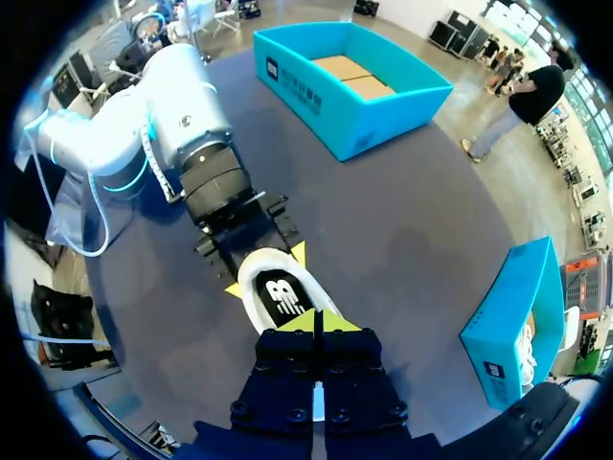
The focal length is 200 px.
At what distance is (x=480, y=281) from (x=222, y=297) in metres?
0.50

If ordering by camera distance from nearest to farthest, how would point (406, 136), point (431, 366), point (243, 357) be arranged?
point (243, 357), point (431, 366), point (406, 136)

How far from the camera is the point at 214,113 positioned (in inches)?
6.93

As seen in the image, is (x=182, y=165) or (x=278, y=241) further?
(x=278, y=241)

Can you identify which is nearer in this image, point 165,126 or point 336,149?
point 165,126

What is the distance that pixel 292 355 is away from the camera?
0.241 feet

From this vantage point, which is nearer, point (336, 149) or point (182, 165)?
point (182, 165)

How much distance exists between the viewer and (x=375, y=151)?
36.2cm

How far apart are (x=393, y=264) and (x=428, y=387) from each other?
0.27 meters

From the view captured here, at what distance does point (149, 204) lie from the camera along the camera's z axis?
0.943 ft

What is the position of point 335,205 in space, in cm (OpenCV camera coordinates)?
(2.6, -4.9, 32.5)

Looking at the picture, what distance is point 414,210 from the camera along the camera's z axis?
0.34 meters

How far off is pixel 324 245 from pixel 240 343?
0.20 meters

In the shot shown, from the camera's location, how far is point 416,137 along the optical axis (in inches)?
15.37

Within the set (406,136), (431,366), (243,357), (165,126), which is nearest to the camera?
(165,126)

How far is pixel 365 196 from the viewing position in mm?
335

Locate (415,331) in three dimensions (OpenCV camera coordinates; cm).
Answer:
(16.2, 16.2, 28.9)

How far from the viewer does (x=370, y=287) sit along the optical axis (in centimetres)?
30.0

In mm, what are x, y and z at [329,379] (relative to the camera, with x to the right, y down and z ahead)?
(3, 54, 62)

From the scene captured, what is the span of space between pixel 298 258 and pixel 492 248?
1.474ft

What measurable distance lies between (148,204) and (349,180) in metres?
0.39

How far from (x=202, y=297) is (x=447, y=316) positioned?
42.6 cm

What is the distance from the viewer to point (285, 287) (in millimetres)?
244
